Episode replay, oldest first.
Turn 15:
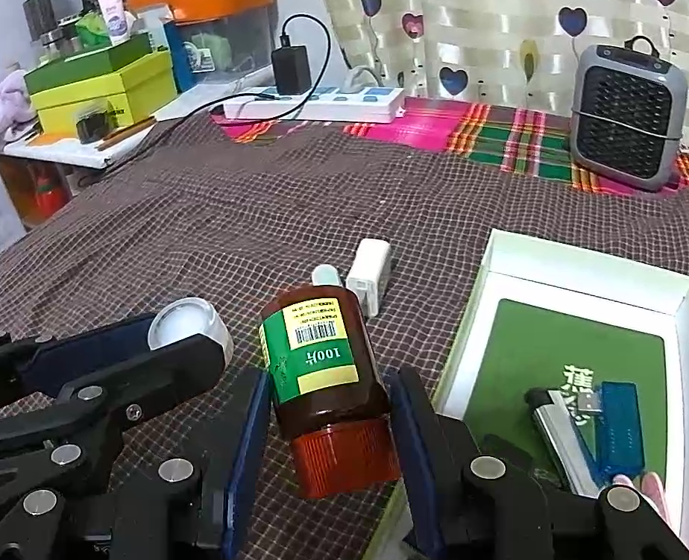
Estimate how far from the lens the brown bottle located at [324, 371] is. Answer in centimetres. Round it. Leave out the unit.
11
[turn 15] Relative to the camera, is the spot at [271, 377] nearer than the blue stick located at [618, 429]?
yes
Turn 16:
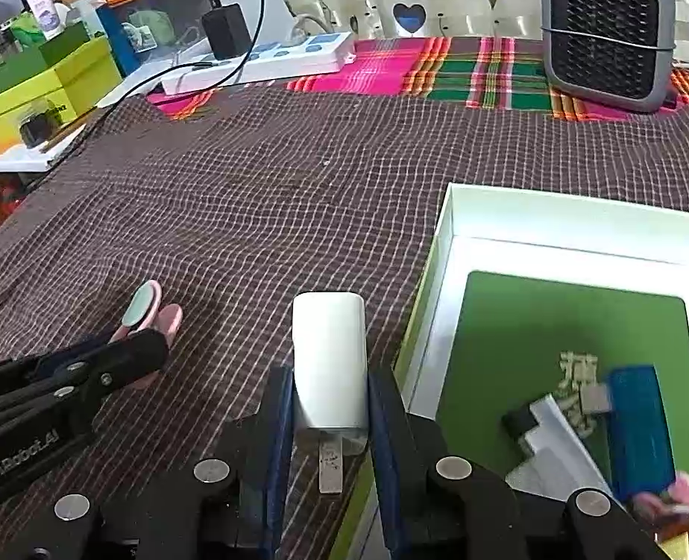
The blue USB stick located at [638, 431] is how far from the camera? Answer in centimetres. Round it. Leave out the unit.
14
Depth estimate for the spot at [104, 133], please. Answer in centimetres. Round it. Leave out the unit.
45
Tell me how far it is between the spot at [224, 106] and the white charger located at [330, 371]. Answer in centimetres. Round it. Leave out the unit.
38
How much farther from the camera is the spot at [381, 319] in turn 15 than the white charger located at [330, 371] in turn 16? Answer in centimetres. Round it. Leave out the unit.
17
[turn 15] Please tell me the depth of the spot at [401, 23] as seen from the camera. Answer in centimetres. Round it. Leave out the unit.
72
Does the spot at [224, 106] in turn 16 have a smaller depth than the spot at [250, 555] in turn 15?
no
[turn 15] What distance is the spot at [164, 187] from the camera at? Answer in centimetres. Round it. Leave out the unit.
44
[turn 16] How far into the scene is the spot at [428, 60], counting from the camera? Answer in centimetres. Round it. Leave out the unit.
45
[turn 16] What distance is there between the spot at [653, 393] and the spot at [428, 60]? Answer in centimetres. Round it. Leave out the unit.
41
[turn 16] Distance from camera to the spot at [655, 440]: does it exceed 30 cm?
no
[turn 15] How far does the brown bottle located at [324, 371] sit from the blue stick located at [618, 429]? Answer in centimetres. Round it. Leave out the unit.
17
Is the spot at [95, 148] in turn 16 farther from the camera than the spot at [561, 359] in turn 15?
yes
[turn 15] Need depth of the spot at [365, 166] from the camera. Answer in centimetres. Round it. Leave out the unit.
44
